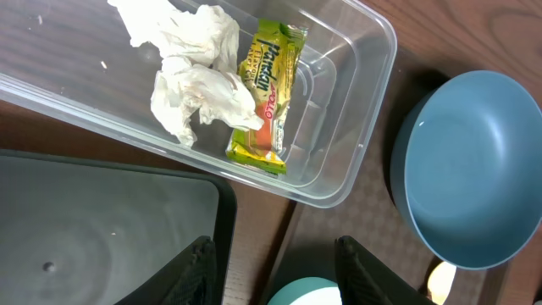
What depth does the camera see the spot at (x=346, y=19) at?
0.189 m
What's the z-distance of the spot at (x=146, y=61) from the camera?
0.230 m
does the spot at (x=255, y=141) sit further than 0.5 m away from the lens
nope
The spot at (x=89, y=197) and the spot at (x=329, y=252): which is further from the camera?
the spot at (x=329, y=252)
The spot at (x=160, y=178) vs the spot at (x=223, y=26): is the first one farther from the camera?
yep
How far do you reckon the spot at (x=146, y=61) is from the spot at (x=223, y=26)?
0.076 m
